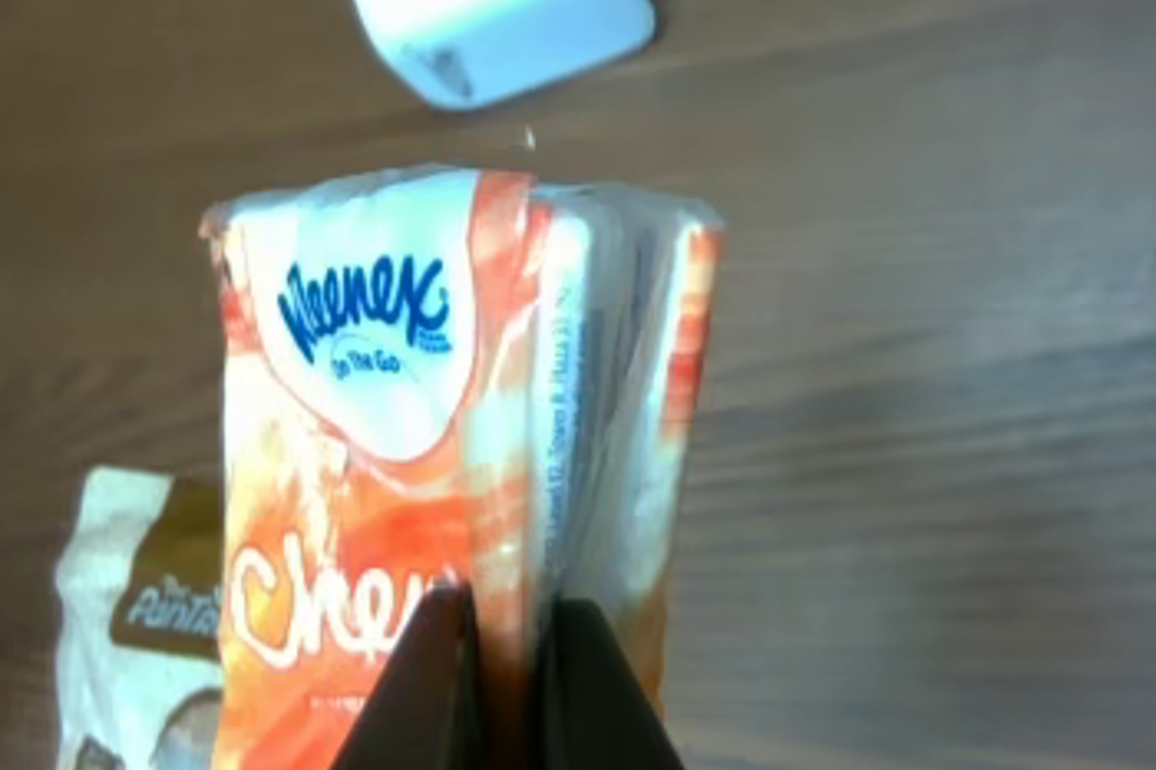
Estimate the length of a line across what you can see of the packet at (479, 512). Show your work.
Real size ≈ 4.9 cm
Opposite edges: (227, 514), (673, 512)
Apparent size = √((673 - 227)² + (514 - 512)²) = 446 px
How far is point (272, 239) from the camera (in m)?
0.11
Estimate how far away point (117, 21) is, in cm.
48.3
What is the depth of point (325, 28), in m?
0.43
